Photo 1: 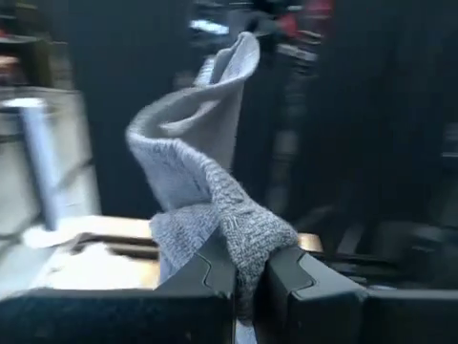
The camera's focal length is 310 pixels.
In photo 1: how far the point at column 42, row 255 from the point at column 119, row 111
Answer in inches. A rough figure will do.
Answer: 50 inches
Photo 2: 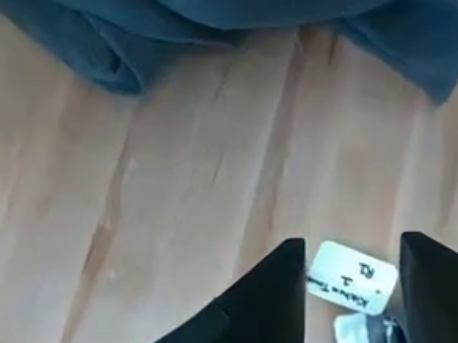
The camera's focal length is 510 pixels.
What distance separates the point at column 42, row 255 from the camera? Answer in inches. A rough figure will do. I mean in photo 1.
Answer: 78 inches
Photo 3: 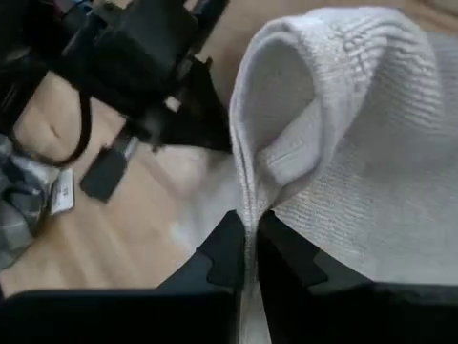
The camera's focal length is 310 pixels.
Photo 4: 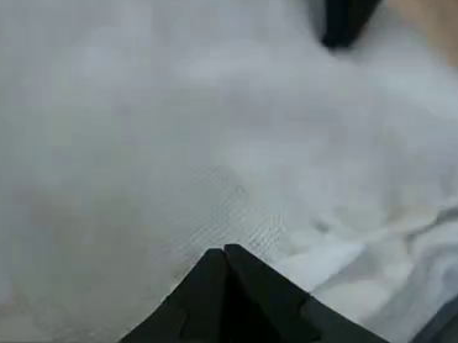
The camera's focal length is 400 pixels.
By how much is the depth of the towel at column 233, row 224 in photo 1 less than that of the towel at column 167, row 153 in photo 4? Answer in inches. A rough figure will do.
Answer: 4 inches
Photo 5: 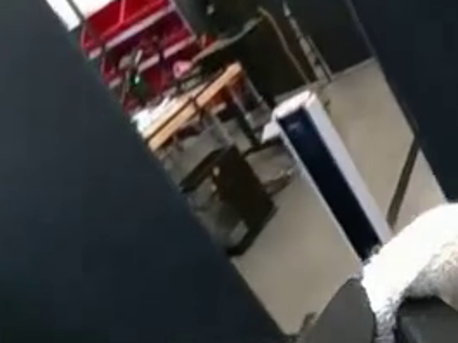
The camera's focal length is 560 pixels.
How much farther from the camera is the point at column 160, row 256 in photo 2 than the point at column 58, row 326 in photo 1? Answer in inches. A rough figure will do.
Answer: 11 inches
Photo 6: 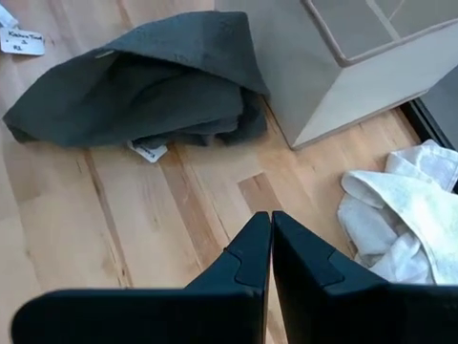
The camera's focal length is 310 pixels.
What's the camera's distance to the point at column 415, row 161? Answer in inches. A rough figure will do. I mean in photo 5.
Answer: 128 inches
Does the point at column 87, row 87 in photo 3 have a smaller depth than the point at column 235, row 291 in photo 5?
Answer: yes
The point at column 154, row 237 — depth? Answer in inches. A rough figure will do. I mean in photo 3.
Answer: 11 inches
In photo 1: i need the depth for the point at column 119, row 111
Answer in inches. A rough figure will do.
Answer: 54 inches
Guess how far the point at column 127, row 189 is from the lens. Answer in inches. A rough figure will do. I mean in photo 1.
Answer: 62 inches
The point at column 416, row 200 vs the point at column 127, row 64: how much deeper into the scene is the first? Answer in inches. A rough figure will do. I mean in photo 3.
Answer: 1 inch
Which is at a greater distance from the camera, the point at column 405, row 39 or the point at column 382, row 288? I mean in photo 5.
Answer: the point at column 405, row 39
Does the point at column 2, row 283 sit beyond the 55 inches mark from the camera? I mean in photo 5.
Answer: yes
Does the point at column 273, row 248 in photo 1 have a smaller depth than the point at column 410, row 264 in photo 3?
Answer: yes
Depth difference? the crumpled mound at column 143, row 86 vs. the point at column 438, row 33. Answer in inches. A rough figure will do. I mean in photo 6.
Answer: 4 inches
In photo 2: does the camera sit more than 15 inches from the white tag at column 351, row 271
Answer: no
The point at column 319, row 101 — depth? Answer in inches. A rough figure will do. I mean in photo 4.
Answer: 7 inches
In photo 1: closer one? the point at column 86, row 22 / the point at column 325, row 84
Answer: the point at column 325, row 84
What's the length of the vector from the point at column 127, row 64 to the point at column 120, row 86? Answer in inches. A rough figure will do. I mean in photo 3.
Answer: 1 inch
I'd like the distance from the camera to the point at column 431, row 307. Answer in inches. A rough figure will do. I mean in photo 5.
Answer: 3 inches
